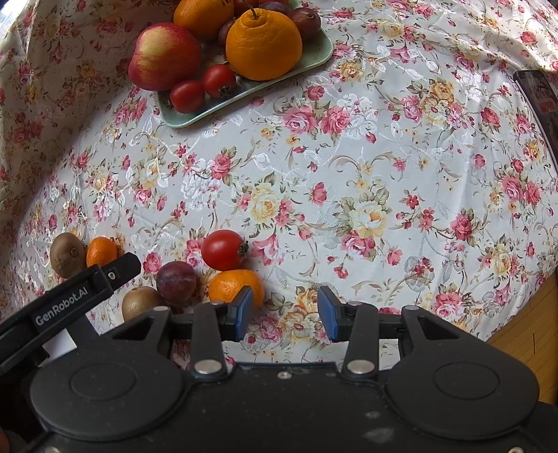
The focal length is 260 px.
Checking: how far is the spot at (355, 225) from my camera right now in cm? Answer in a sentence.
The estimated depth of the spot at (355, 225) from the camera is 20 cm.

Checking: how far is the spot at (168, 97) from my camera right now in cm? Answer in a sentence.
The estimated depth of the spot at (168, 97) from the camera is 23 cm.

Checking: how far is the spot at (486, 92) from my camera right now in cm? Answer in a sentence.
The estimated depth of the spot at (486, 92) from the camera is 18 cm.

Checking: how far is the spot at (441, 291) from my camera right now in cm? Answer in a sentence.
The estimated depth of the spot at (441, 291) from the camera is 19 cm.

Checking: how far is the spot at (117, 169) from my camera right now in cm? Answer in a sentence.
The estimated depth of the spot at (117, 169) from the camera is 24 cm.

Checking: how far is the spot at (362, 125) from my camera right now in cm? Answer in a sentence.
The estimated depth of the spot at (362, 125) from the camera is 20 cm.

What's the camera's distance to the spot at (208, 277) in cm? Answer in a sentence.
The distance from the camera to the spot at (208, 277) comes out to 21 cm.

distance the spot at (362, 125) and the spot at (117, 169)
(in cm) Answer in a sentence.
The spot at (362, 125) and the spot at (117, 169) are 25 cm apart.

